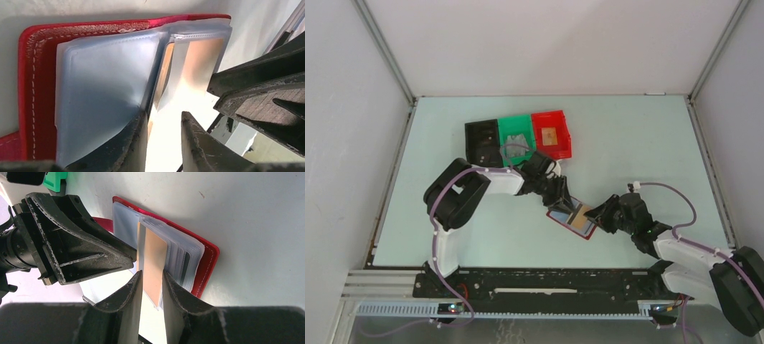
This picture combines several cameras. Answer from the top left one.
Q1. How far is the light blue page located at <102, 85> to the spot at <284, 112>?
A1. About 12.8 centimeters.

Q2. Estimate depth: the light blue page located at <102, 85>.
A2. About 11.4 centimeters.

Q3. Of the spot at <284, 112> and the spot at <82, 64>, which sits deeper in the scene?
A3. The spot at <284, 112>.

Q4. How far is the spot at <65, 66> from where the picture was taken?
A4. About 9.5 centimeters.

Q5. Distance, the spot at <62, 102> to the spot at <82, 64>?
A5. About 1.7 centimeters.

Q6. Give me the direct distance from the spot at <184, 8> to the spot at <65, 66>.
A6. About 8.2 centimeters.

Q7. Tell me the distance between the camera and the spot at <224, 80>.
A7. About 17.9 centimeters.

